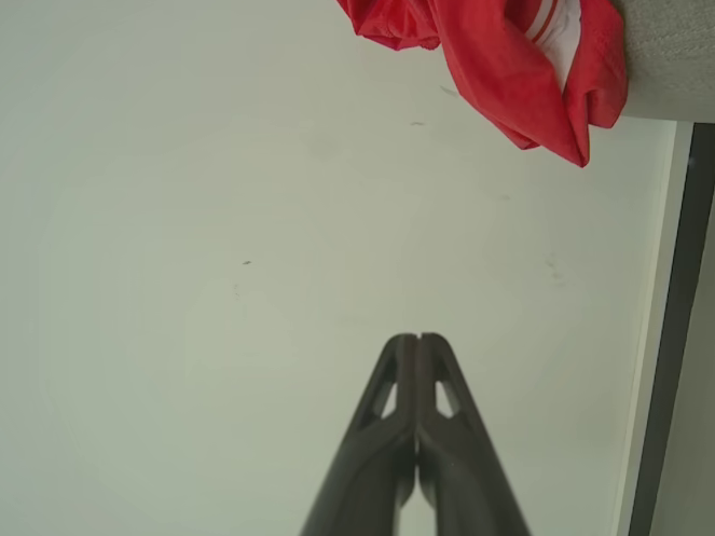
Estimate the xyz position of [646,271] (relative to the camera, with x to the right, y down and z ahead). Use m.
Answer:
(0.377, 0.001, 0.651)

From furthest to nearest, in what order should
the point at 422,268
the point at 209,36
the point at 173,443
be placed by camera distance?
the point at 173,443 > the point at 422,268 > the point at 209,36

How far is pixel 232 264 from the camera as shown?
2.198ft

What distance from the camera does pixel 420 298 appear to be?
67.6 centimetres

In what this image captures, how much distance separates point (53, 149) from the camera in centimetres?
62.7

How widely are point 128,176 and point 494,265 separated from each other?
0.43m

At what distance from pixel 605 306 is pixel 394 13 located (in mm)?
497

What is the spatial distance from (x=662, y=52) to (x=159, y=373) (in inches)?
26.14

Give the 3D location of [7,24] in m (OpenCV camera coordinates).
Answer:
(-0.336, -0.234, 0.587)

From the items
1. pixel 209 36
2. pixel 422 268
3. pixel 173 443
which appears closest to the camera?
pixel 209 36

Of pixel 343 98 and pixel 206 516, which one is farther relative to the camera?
pixel 206 516

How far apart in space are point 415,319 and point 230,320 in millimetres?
233

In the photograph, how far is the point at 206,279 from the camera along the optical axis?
677mm

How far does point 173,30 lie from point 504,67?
0.42m

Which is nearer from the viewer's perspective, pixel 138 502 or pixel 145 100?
pixel 145 100

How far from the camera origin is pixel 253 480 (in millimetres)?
774

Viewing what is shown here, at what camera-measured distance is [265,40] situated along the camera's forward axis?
1.939 feet

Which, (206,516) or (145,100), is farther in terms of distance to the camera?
(206,516)

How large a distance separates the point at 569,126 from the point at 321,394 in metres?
0.52

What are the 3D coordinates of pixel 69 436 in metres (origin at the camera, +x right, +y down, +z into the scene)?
(-0.384, 0.227, 0.745)

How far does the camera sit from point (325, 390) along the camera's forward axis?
72.4 centimetres

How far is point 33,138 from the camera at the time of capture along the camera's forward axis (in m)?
0.62

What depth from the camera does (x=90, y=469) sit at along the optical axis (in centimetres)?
76.4
